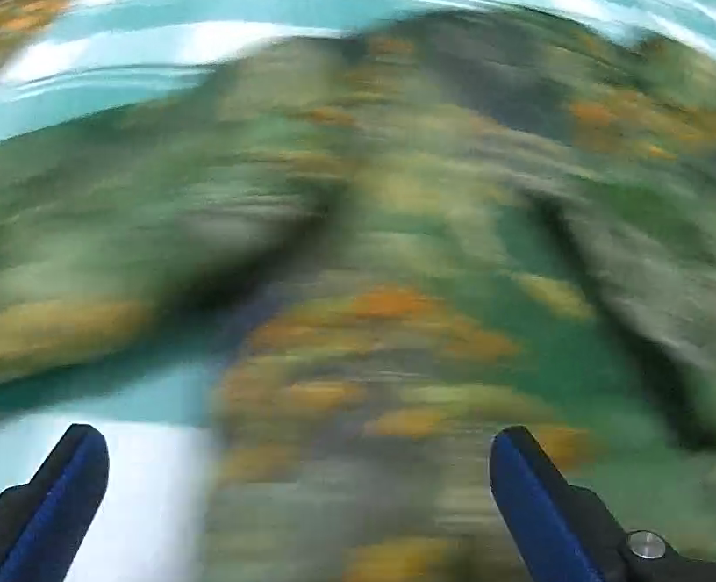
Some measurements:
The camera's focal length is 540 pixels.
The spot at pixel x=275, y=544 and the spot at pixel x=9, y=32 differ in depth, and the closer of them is the spot at pixel x=275, y=544.
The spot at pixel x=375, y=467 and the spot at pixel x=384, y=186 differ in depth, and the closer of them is the spot at pixel x=375, y=467.
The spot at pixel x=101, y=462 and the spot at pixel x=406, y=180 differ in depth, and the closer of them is the spot at pixel x=101, y=462.
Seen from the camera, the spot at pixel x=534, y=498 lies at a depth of 9.0 cm.
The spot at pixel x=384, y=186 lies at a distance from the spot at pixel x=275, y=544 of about 16.3 cm.
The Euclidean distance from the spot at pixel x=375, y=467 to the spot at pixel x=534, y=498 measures 8.0 cm.
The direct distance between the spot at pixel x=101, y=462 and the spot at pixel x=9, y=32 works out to 53.7 cm.
